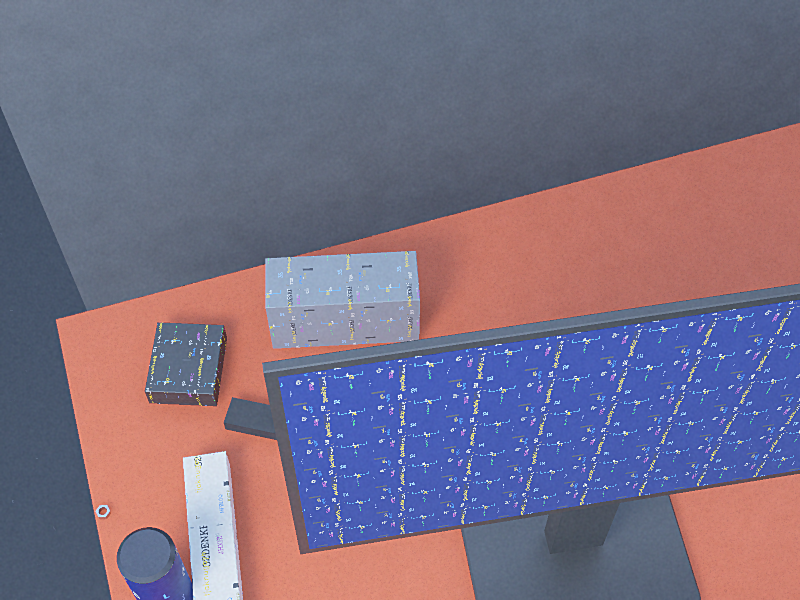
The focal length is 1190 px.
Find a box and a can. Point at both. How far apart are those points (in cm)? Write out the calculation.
Box: pixel (342, 299), depth ~ 126.8 cm
Can: pixel (153, 566), depth ~ 106.4 cm
Difference in the image plane ~ 28.7 cm
Depth difference = 126.8 - 106.4 = 20.4 cm
Straight-line distance = sqrt(difference in the image plane**2 + depth difference**2) = sqrt(28.7**2 + 20.4**2) = 35.2 cm
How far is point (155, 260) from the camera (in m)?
1.835
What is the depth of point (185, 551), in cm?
121.1
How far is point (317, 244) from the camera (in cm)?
193.6
